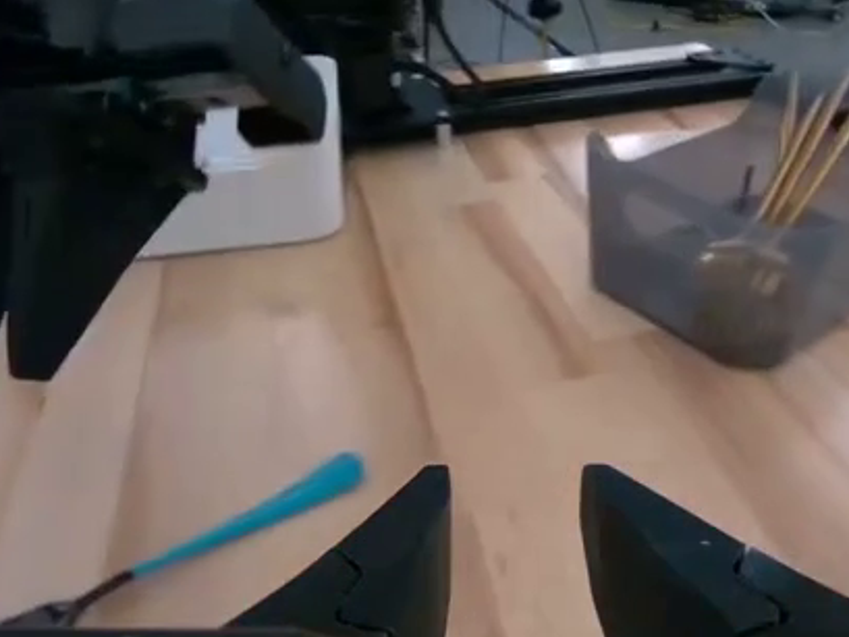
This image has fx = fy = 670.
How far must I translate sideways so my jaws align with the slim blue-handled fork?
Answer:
2.5in left
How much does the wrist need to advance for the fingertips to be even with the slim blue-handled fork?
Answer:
about 6.1in
